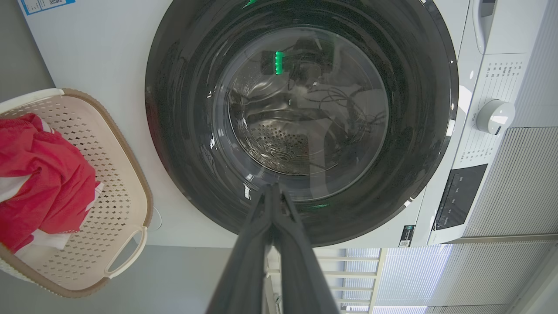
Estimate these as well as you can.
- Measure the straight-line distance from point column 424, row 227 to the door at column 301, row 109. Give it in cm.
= 32.6
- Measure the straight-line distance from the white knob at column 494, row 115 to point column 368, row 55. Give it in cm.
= 20.4
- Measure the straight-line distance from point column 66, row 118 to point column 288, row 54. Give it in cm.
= 37.4
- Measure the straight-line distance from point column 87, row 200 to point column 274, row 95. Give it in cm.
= 33.7
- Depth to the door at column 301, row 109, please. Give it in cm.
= 36.1
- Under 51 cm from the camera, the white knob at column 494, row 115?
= Yes.
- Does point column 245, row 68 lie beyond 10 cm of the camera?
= Yes.
